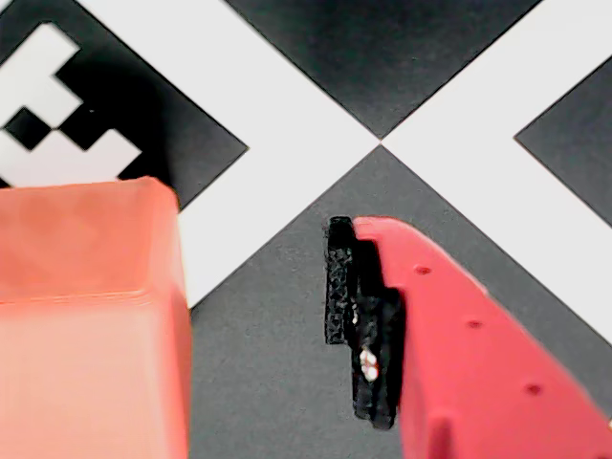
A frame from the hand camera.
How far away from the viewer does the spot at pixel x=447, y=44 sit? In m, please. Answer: around 0.099 metres
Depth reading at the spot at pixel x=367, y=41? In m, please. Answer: around 0.099 metres
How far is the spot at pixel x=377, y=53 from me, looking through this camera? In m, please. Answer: around 0.099 metres
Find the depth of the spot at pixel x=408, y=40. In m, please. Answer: around 0.099 metres
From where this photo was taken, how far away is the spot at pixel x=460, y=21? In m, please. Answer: around 0.098 metres
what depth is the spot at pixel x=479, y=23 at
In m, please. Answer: around 0.098 metres
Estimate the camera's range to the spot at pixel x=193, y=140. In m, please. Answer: around 0.104 metres
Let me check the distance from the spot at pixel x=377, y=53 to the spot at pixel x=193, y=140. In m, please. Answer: around 0.033 metres
